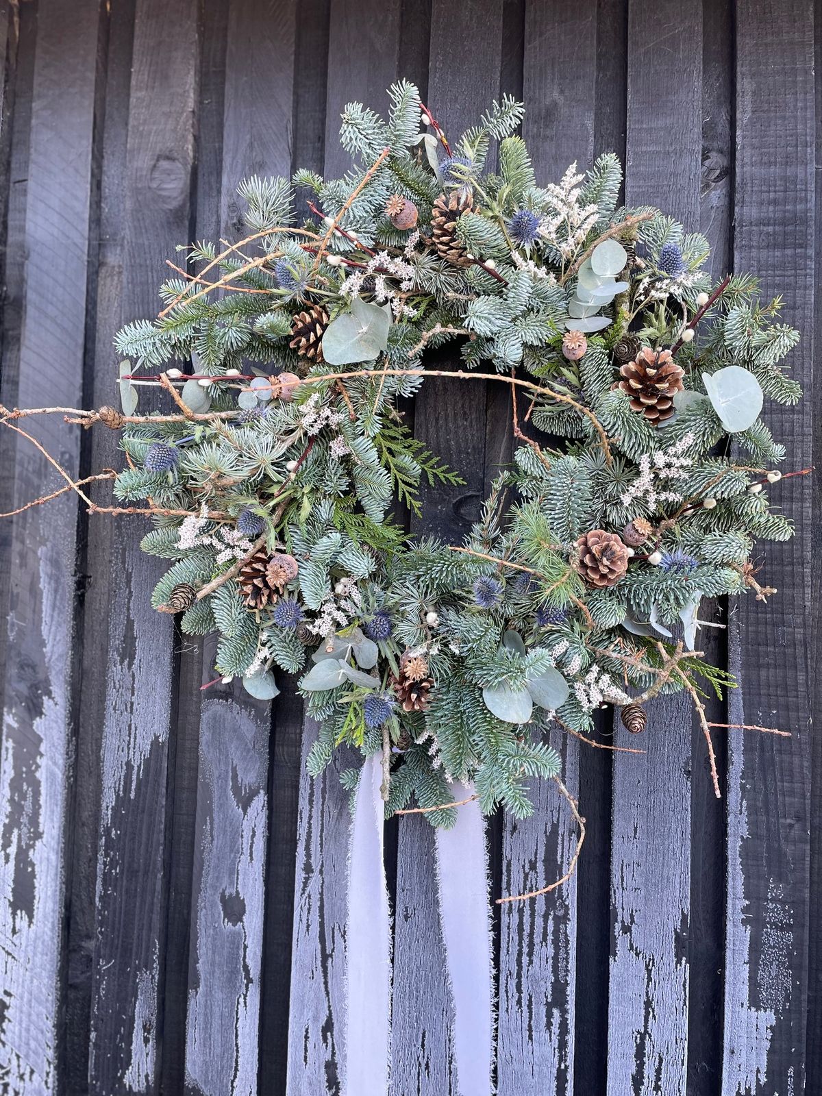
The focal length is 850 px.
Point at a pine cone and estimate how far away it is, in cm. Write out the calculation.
Location: (652, 383)
Edge pixels: (648, 346), (657, 422)
Apparent size = √((657 - 648)² + (422 - 346)²) = 77 px
Physical size ≈ 5.7 cm
Depth = focal length · physical size / apparent size = 850 · 5.7 / 77 = 62.9 cm
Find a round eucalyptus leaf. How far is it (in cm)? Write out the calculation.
Location: (734, 397)
Edge pixels: (721, 370), (748, 427)
Apparent size = √((748 - 721)² + (427 - 370)²) = 63 px
Physical size ≈ 4.6 cm
Depth = focal length · physical size / apparent size = 850 · 4.6 / 63 = 62.1 cm
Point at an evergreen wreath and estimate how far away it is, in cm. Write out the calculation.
Location: (346, 454)
Edge pixels: (242, 185), (714, 777)
Apparent size = √((714 - 242)² + (777 - 185)²) = 757 px
Physical size ≈ 60.6 cm
Depth = focal length · physical size / apparent size = 850 · 60.6 / 757 = 68.0 cm
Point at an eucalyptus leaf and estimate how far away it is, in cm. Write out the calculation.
Location: (356, 334)
Edge pixels: (326, 359), (383, 312)
Apparent size = √((383 - 326)² + (359 - 312)²) = 74 px
Physical size ≈ 5.8 cm
Depth = focal length · physical size / apparent size = 850 · 5.8 / 74 = 66.6 cm
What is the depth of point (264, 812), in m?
0.796
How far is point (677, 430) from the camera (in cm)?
64.7
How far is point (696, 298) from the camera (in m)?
0.678
